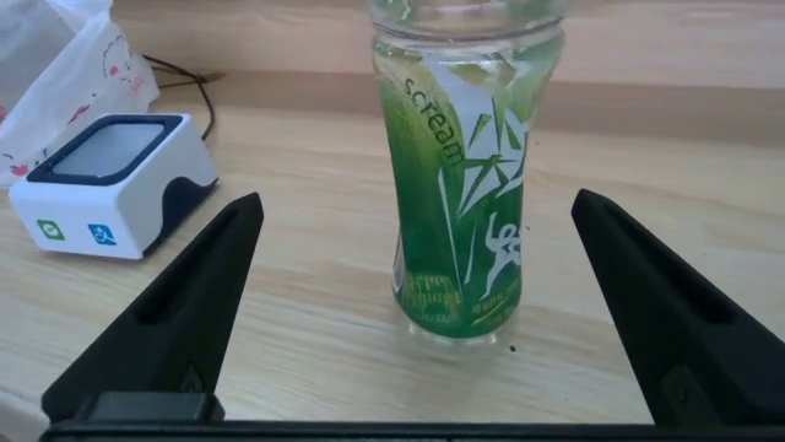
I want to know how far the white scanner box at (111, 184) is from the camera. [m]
about 0.285 meters
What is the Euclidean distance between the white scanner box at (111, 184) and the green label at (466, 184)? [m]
about 0.262 meters
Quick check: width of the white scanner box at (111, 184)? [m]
about 0.146 meters
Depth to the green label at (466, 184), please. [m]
about 0.155 meters
